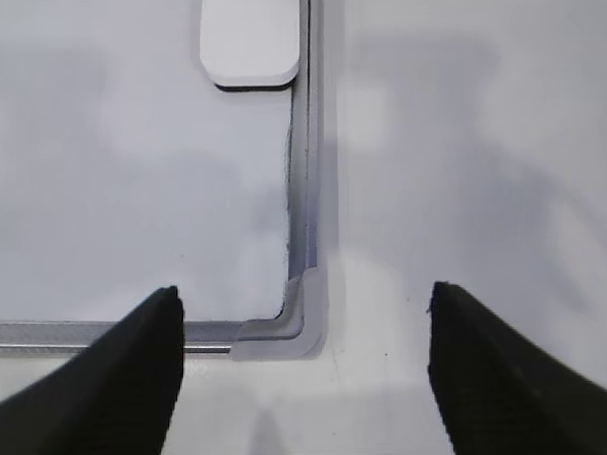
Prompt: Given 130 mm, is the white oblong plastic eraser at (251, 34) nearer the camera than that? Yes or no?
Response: no

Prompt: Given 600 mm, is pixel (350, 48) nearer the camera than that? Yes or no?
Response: yes

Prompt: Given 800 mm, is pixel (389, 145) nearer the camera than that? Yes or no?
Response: yes

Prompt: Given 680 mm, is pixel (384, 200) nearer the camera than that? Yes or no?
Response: yes

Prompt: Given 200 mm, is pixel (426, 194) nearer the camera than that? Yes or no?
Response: no

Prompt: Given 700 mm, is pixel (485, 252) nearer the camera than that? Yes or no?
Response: yes

